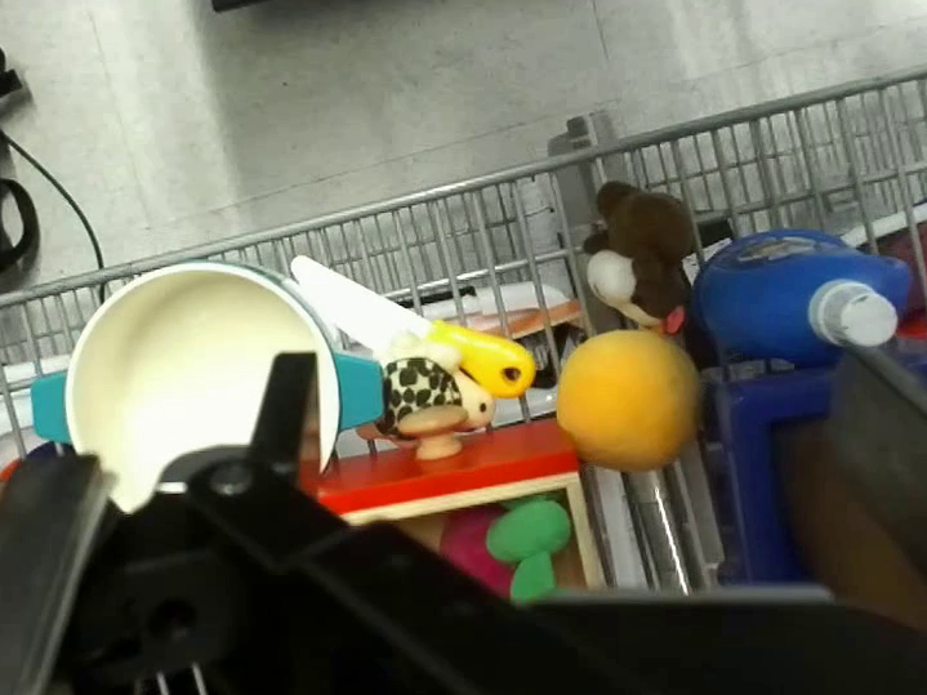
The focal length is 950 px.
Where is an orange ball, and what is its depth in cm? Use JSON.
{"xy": [627, 391], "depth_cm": 41.0}
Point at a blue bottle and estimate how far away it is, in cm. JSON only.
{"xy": [800, 297], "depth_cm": 36.5}
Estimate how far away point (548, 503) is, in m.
0.382
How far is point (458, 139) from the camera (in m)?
1.169
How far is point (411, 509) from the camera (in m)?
0.388
